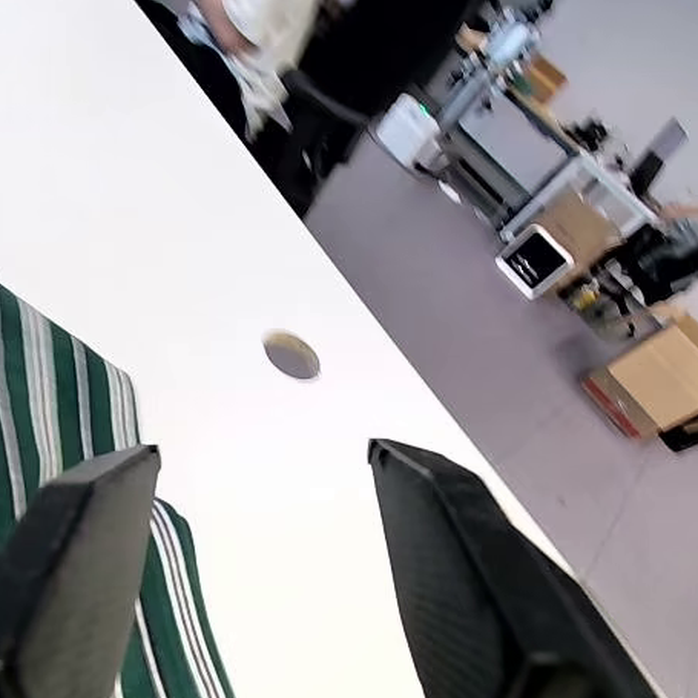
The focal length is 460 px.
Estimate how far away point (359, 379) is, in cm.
37.8
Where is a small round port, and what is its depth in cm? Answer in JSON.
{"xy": [290, 355], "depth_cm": 35.6}
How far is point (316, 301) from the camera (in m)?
0.408
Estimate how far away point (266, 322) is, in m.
0.362
